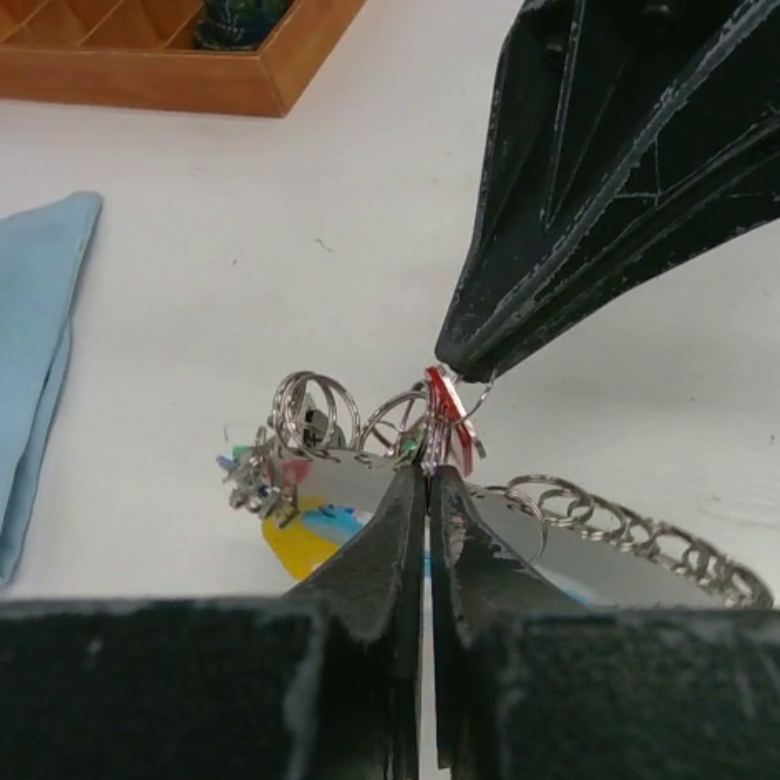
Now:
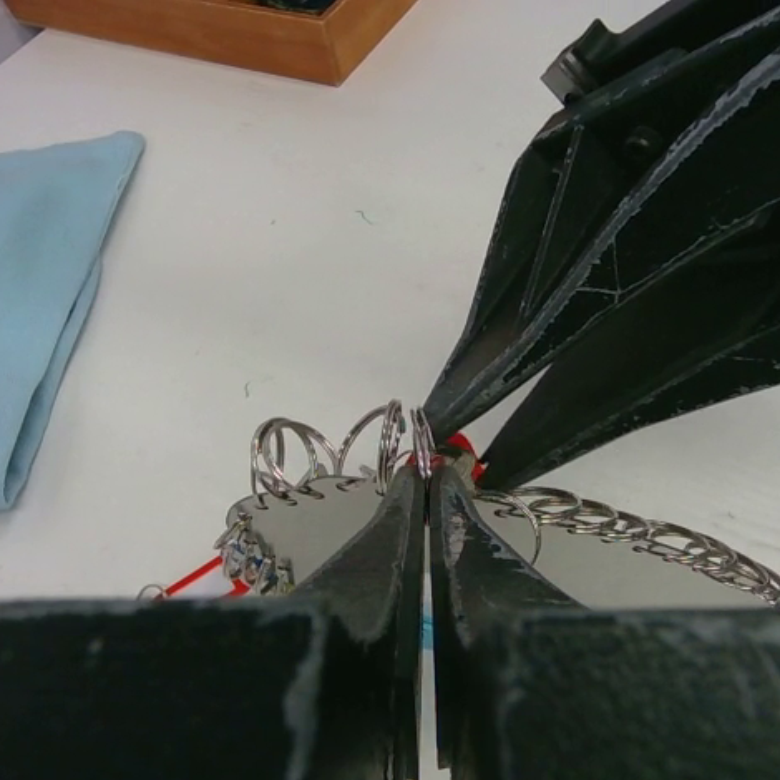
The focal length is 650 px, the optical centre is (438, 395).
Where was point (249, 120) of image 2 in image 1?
[201, 163]
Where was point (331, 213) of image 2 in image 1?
[290, 245]
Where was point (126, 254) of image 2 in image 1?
[95, 314]
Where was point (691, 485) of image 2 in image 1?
[673, 472]
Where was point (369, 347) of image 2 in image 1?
[341, 376]
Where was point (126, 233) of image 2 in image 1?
[93, 293]
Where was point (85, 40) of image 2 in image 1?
[33, 106]
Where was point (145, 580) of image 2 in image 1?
hidden
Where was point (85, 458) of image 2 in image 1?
[76, 524]
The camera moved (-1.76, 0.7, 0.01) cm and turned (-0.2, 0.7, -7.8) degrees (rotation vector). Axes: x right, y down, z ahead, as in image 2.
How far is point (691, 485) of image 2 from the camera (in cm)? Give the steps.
In image 1: (673, 472)
Lens distortion: small
Corrected for the turn = (673, 472) rotated by (0.2, -0.7, 7.8) degrees = (652, 500)
Parallax in x = 652 - 691 = -39 px
Pixels from centre = 652 - 438 = 214 px
Depth = (focal length * move right - pixels from centre * move ahead) / parallax = (650 * (-1.76) - 214 * 0.01) / (-39) = (-1144 - 2.14) / (-39) = -1146.14 / (-39) = 29.4 cm
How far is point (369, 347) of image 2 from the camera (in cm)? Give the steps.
In image 1: (341, 376)
Lens distortion: small
Corrected for the turn = (341, 376) rotated by (0.2, -0.7, 7.8) degrees = (337, 360)
Parallax in x = 337 - 369 = -32 px
Pixels from centre = 337 - 438 = -101 px
Depth = (focal length * move right - pixels from centre * move ahead) / parallax = (650 * (-1.76) - (-101) * 0.01) / (-32) = (-1144 - (-1.01)) / (-32) = -1142.99 / (-32) = 35.7 cm
